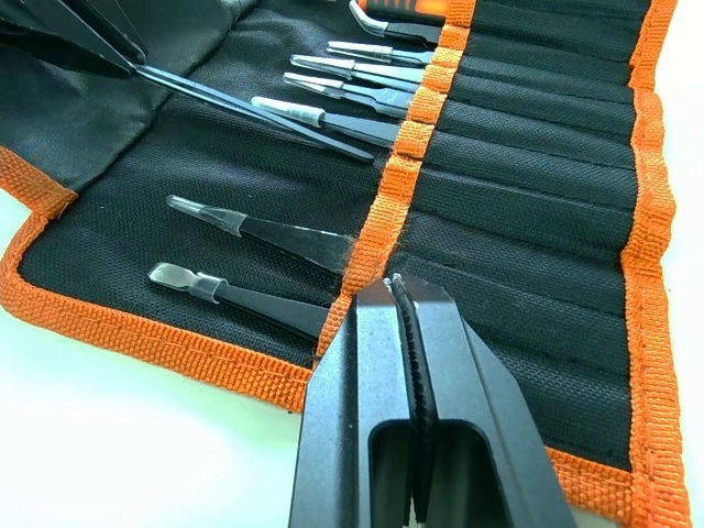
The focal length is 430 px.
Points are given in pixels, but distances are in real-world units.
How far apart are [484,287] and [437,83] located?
8.0 centimetres

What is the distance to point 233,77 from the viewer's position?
0.521 ft

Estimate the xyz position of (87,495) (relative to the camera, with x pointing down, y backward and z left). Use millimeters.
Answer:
(51, -92, 57)

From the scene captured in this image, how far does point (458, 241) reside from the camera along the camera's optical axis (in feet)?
0.383

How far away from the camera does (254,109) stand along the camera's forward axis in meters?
0.138

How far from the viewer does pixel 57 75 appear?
141mm

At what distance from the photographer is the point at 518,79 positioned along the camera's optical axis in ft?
0.498

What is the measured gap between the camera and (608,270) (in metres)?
0.111

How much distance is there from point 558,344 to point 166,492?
94 mm

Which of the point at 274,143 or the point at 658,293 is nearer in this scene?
the point at 658,293

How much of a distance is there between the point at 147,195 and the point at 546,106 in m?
0.131

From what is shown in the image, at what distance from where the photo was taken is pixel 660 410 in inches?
3.53

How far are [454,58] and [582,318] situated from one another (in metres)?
0.104

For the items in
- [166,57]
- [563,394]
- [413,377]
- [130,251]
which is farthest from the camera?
[166,57]

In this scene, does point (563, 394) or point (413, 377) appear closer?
point (413, 377)

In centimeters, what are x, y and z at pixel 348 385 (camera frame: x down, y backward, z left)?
(1.8, -6.2, 0.0)

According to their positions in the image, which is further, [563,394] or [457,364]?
[563,394]

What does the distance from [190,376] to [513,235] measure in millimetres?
90

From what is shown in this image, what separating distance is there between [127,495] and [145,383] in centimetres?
2.4

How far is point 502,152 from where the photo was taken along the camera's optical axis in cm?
12.9

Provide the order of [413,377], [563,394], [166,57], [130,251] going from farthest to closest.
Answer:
[166,57] > [130,251] > [563,394] > [413,377]

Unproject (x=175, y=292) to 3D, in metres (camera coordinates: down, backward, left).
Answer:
(0.008, -0.112, 0.046)

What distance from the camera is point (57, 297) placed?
0.111 m
